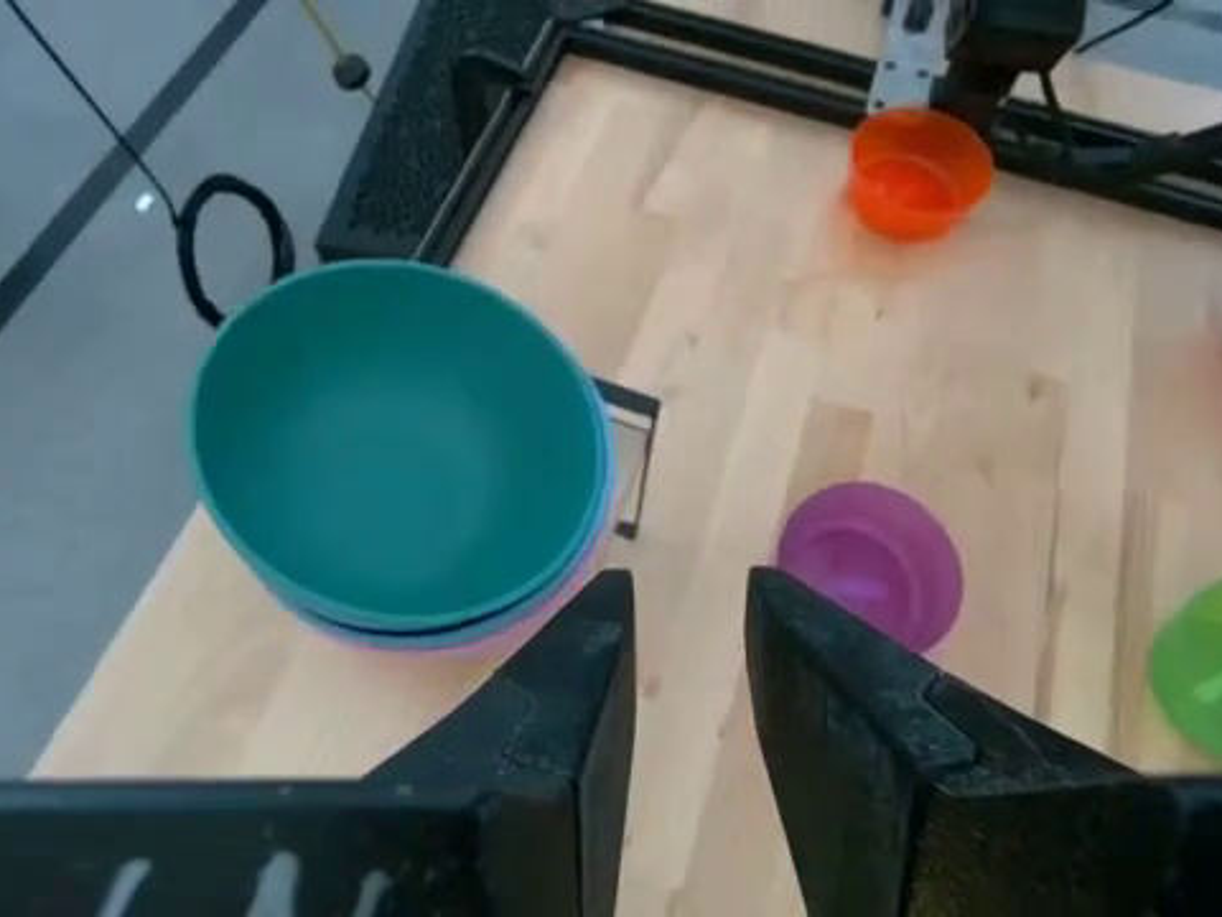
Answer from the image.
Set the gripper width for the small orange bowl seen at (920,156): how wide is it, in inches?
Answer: 4.8 in
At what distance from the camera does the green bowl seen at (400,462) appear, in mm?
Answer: 334 mm
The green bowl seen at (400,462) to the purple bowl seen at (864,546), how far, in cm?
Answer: 34.8 cm
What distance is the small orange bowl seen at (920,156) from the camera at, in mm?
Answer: 713 mm
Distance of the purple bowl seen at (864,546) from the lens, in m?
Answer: 0.566 m
